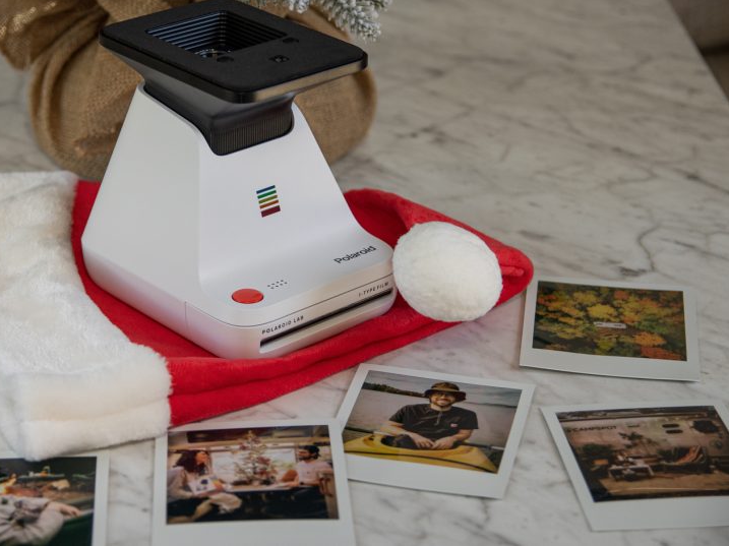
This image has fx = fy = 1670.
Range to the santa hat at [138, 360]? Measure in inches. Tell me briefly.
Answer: Roughly 31.2 inches from the viewpoint.
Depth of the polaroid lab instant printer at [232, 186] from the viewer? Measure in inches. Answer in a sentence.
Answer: It's 32.5 inches away.
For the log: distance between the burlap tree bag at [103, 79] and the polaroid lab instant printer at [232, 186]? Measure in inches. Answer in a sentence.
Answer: My estimate is 6.2 inches.
